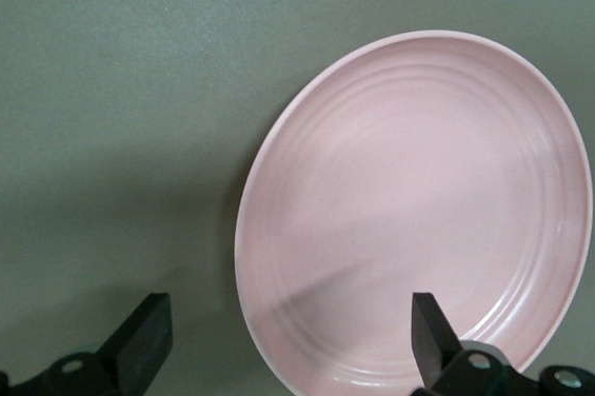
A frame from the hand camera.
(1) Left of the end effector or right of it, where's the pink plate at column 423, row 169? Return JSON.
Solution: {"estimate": "right"}
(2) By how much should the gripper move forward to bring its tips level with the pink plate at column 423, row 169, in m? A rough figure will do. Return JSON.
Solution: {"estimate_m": 0.06}
